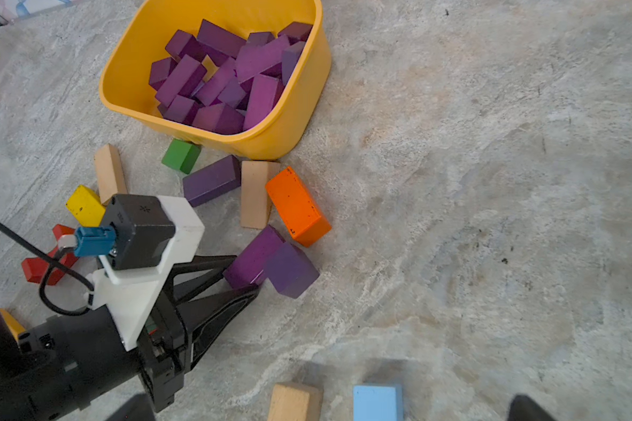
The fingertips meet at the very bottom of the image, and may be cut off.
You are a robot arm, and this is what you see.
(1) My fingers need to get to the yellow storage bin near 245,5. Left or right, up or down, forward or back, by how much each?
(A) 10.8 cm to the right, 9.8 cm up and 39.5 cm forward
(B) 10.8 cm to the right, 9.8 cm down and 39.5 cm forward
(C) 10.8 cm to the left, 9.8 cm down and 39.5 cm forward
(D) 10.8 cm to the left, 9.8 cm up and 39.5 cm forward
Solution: D
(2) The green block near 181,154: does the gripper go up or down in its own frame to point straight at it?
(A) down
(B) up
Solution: A
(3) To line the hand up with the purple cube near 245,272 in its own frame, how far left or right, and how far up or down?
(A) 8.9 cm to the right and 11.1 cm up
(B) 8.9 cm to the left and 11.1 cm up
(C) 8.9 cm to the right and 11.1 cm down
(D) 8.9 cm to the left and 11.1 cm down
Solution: D
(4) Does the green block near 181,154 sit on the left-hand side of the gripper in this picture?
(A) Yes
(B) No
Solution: A
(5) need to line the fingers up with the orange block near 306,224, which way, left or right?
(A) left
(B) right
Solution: A
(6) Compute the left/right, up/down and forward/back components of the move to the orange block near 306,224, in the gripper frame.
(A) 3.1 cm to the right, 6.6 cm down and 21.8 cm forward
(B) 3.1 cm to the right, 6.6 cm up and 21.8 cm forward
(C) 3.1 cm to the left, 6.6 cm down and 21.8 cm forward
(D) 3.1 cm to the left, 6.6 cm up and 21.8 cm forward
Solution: C
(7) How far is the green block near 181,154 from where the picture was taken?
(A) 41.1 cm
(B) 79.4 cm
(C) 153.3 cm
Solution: A
